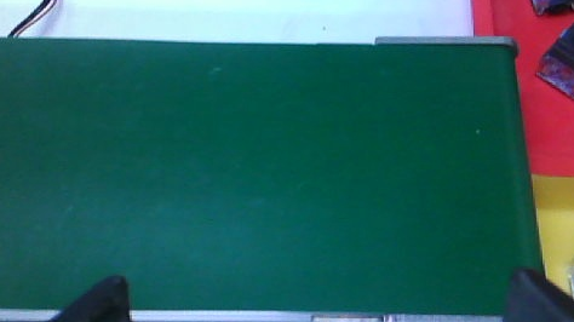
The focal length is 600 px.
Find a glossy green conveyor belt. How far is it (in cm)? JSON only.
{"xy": [323, 178], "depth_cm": 29.9}
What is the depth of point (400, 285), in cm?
27.9
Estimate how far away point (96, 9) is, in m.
0.42
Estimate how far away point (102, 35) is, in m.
0.41
